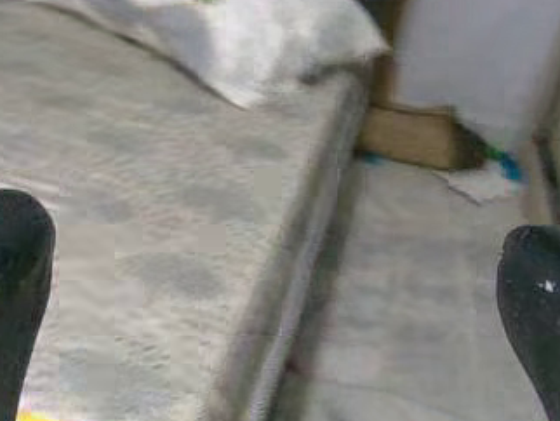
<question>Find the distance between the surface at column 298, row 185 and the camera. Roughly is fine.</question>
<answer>85 centimetres.</answer>
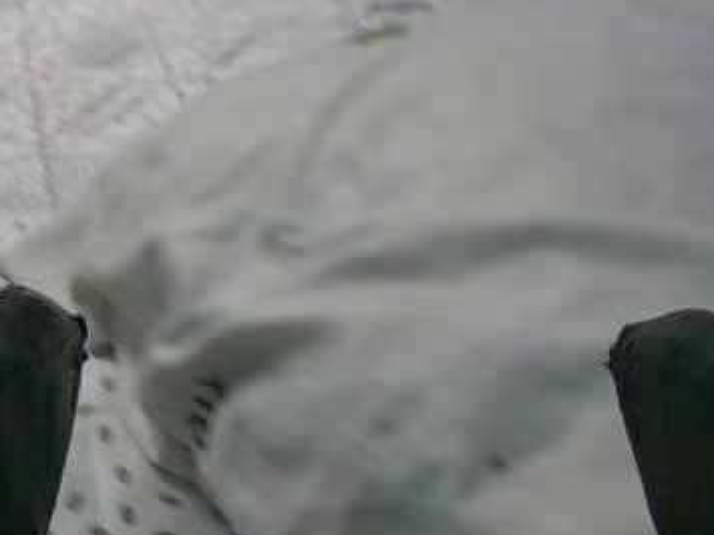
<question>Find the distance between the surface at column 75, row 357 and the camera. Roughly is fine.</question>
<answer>10 centimetres.</answer>
